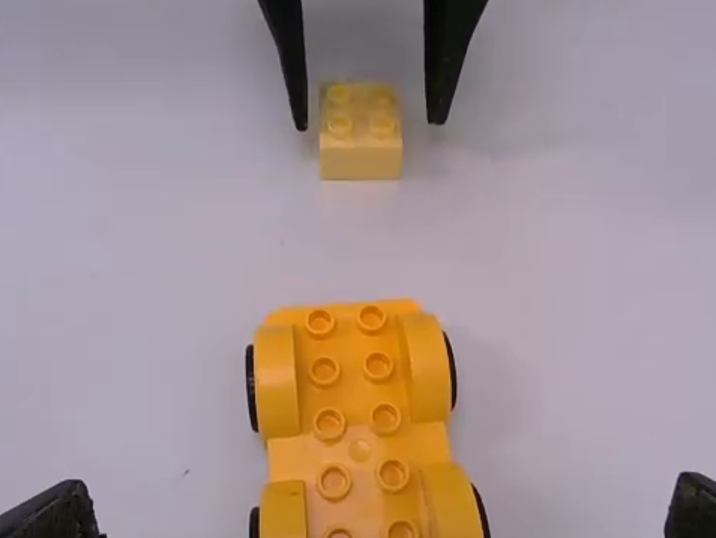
Out of the point at x=691, y=368 and the point at x=358, y=199, closest to the camera is the point at x=691, y=368.
Relative to the camera, the point at x=39, y=514 sits at a depth of 0.081m.
Looking through the camera, the point at x=198, y=522 is about 0.169m away.
The point at x=56, y=262 lies at roughly 0.214m from the camera.
